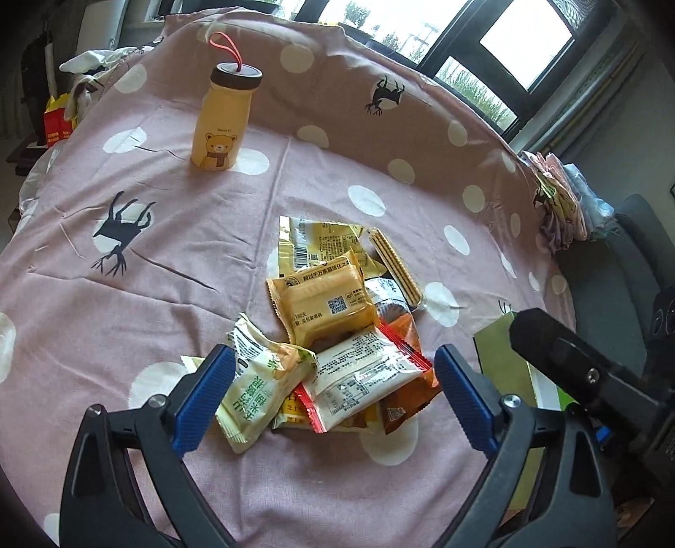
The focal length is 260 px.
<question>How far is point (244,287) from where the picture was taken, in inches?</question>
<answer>It's about 9.0 in away.</answer>
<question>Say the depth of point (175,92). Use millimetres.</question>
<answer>Estimated at 309 mm.</answer>
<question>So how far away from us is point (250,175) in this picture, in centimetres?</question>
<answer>Its depth is about 31.4 cm.</answer>
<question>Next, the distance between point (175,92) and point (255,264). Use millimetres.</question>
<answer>That's roughly 392 mm.</answer>
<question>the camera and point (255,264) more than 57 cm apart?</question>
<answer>no</answer>
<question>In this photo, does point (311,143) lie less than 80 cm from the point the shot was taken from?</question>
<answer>yes</answer>
